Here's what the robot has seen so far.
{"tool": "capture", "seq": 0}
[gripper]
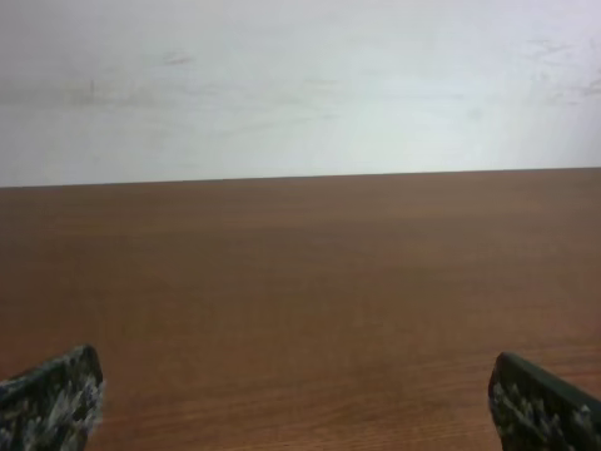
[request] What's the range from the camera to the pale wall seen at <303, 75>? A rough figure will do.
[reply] The depth is 568 mm.
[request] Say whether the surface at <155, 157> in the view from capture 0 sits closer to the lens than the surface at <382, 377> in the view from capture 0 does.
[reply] No
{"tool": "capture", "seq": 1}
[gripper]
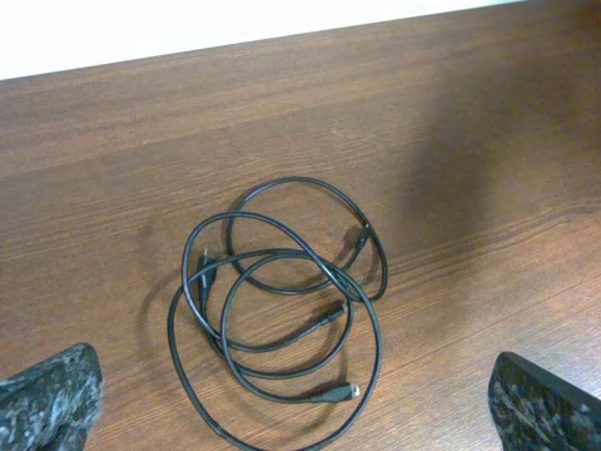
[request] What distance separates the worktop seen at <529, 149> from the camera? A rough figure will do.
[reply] 577 mm, roughly.
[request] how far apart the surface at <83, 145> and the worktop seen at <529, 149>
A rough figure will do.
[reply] It comes to 589 mm.
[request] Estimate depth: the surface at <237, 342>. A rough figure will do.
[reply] I'd say 385 mm.
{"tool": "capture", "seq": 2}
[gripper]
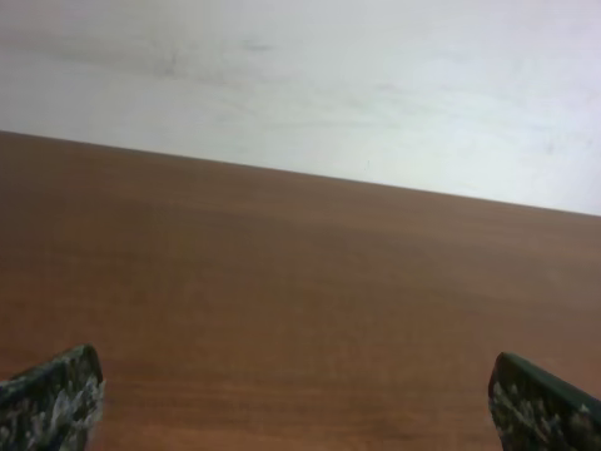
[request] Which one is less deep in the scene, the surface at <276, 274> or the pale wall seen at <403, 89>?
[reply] That would be the surface at <276, 274>.
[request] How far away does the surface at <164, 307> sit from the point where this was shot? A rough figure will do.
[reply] Around 342 mm.
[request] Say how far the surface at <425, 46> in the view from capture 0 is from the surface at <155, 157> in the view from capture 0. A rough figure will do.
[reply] About 417 mm apart.
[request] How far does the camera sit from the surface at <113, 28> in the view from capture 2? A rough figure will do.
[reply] That's 531 mm.
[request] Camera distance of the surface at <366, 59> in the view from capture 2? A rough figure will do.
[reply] I'd say 548 mm.
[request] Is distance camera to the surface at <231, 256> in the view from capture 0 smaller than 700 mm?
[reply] Yes
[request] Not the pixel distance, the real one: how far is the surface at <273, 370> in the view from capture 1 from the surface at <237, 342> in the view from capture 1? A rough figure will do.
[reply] Just about 43 mm.
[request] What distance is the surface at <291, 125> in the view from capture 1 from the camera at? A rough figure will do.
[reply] Around 531 mm.
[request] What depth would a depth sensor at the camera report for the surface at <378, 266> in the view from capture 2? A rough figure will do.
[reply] Looks like 443 mm.
